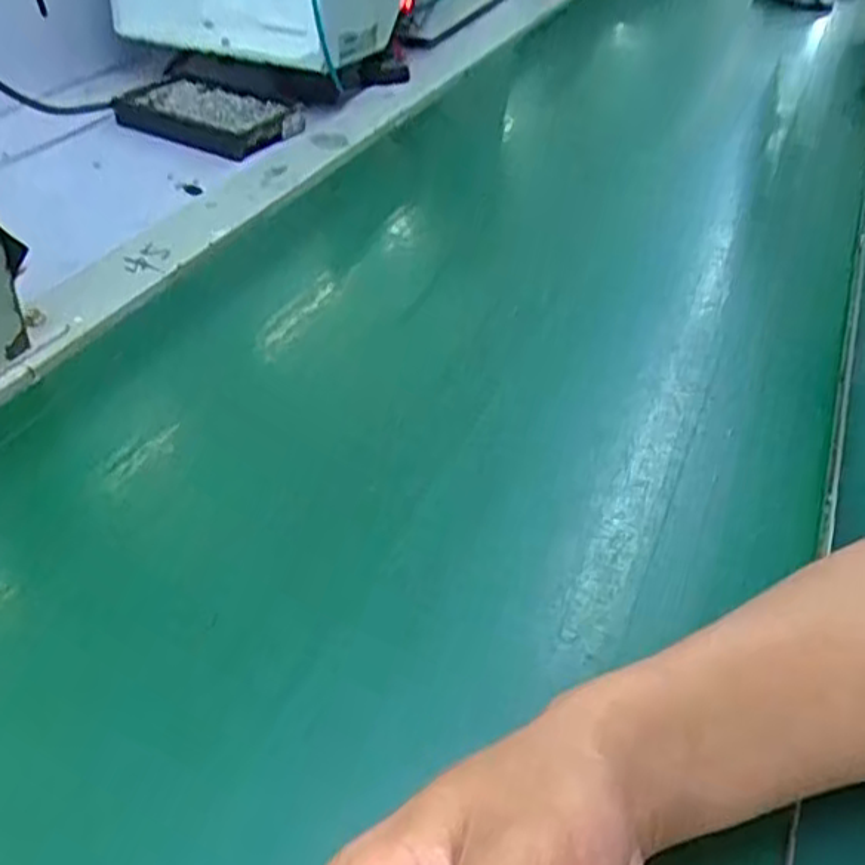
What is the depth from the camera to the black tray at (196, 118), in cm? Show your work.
Edges: (123, 95), (283, 140)
Real span parallel to the image plane ≈ 14.3 cm
Span in the image = √((283 - 123)² + (140 - 95)²) = 166 px
Focal length ≈ 880 px
Distance = focal length · real span / span in the image = 880 · 14.3 / 166 = 75.8 cm
